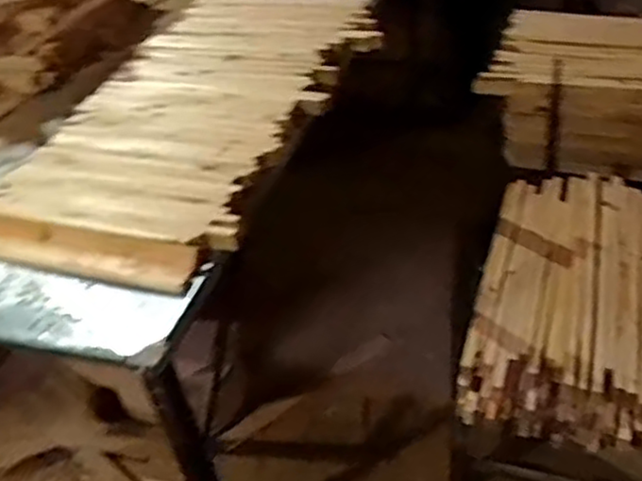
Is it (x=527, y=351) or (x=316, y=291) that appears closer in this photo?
(x=527, y=351)

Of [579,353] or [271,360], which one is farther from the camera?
[271,360]

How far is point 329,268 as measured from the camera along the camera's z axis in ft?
7.311

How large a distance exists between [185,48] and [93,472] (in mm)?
1023

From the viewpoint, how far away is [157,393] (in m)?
1.145

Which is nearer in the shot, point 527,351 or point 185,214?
point 527,351

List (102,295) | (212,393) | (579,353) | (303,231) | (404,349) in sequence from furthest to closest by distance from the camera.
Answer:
(303,231) → (404,349) → (212,393) → (102,295) → (579,353)

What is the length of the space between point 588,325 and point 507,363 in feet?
0.484

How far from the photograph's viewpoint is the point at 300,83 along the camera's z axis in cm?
158.5

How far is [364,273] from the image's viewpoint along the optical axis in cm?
224.2

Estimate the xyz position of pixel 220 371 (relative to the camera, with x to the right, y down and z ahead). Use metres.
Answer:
(-0.192, 0.251, 1.419)

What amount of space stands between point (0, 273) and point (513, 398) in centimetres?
88.9

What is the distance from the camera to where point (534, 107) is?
61.53 inches

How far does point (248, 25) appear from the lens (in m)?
1.861

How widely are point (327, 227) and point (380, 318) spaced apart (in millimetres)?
337

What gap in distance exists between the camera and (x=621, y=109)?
1.520 metres

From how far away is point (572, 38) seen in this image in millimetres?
1607

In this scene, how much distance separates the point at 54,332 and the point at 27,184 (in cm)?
41.2

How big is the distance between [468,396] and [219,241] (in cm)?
48.3

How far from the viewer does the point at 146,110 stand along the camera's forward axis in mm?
1549

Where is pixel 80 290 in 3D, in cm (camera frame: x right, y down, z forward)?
(-40.7, 8.3, 125.6)

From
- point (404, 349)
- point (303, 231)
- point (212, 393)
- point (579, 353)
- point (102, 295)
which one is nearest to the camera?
point (579, 353)

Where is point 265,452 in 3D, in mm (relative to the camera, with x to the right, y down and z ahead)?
(-127, 493, 1718)
